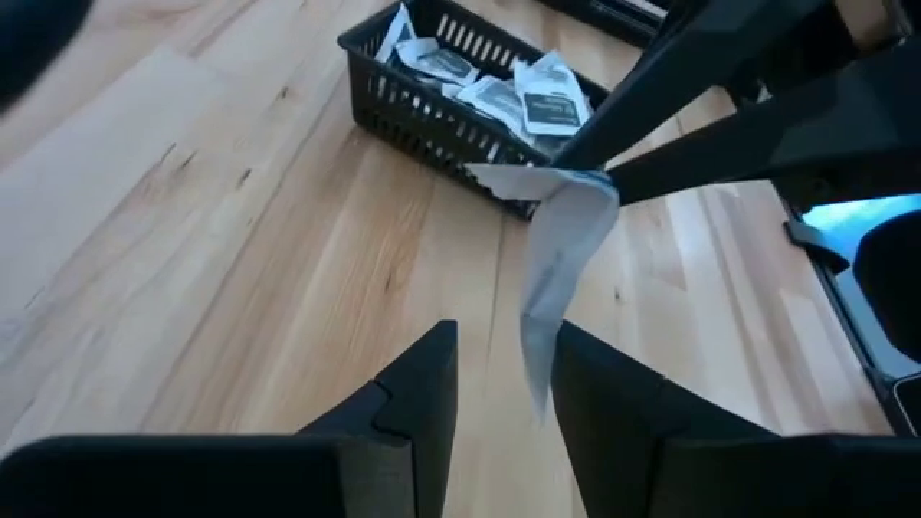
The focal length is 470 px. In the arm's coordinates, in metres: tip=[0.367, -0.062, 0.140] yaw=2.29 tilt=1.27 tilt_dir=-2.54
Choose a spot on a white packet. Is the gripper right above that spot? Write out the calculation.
White packet: pixel (426, 58)
Where the gripper would land: (506, 344)
Gap right in the picture ≈ -0.031 m
Gap up in the picture ≈ 0.259 m
Picture right, in the arm's axes = (cos(yaw), sin(yaw)) = (cos(2.29), sin(2.29)) = (-0.659, 0.752)
Picture up, in the arm's axes = (-sin(yaw), cos(yaw)) = (-0.752, -0.659)
Move = gap right * picture right + gap up * picture up = -0.031 * (-0.659, 0.752) + 0.259 * (-0.752, -0.659) = (-0.174, -0.194) m
New position = tip + move = (0.367, -0.062) + (-0.174, -0.194) = (0.193, -0.256) m
Distance to move = sqrt((-0.174)^2 + (-0.194)^2) = 0.261 m
Lined up (within 0.02 m)? 0.261 >= 0.02, so no
